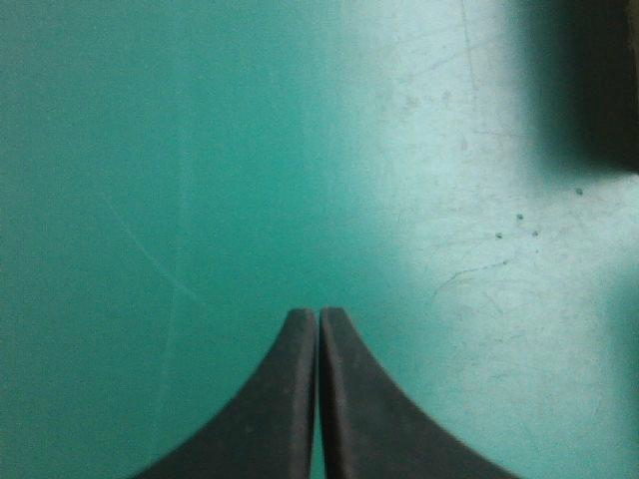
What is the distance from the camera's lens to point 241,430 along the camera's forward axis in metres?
0.07

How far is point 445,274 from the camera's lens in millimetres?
244

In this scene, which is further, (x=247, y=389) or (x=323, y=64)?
(x=323, y=64)

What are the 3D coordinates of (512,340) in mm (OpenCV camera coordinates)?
(94, 60, 238)

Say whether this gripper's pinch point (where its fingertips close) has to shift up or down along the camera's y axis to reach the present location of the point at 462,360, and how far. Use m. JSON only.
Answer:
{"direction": "down", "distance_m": 0.039}

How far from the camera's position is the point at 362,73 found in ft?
0.84

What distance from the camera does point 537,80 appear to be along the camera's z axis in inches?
9.61

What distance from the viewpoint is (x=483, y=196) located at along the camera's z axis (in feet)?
0.80

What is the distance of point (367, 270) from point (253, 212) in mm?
67

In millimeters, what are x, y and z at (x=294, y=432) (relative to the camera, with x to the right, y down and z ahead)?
(-3, 30, 69)

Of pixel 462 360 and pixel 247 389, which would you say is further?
pixel 462 360

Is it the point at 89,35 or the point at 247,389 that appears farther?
the point at 89,35

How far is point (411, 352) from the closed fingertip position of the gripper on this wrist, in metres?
0.14

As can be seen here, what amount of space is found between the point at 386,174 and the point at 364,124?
0.093 feet

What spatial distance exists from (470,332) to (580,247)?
0.07 metres

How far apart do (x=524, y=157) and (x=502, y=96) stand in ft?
0.11

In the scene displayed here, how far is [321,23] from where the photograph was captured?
261 millimetres

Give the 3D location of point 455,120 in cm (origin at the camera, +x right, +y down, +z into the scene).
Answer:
(7.0, -4.8, 24.9)

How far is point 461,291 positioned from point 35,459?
243mm

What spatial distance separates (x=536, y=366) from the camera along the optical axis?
23.6 cm

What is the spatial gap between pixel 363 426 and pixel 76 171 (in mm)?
253

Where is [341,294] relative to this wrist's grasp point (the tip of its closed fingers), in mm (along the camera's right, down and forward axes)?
(12, 9, 131)

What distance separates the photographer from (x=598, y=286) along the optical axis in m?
0.23

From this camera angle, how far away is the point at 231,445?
65mm

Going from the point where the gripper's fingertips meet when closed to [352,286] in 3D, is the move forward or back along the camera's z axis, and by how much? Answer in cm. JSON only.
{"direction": "forward", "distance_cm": 13.0}
